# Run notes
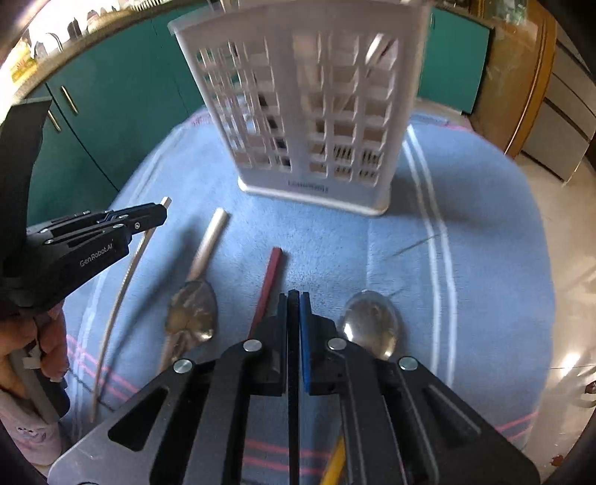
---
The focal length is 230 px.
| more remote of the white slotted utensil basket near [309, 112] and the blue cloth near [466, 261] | The blue cloth. |
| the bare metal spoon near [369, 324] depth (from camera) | 0.130 m. |
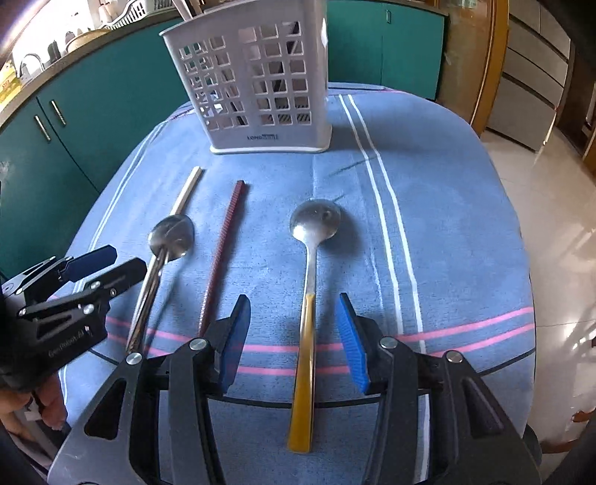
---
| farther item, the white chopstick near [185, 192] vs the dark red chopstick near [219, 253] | The white chopstick. |
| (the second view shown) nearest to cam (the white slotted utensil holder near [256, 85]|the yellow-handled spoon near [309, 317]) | The yellow-handled spoon. |
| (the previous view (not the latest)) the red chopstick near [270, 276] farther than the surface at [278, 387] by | 0.093 m. |
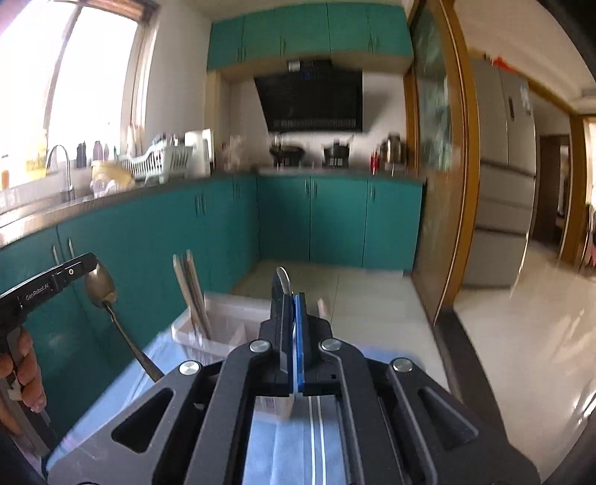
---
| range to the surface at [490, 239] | 1.268 m. |
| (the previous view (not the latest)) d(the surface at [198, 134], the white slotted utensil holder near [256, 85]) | 0.151 m. |
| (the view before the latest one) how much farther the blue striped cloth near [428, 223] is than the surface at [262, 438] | 0.065 m. |
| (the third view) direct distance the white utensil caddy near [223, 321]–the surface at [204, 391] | 0.245 m. |
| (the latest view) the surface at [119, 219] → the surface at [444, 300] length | 1.584 m. |
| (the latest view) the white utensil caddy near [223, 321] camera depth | 0.291 m. |
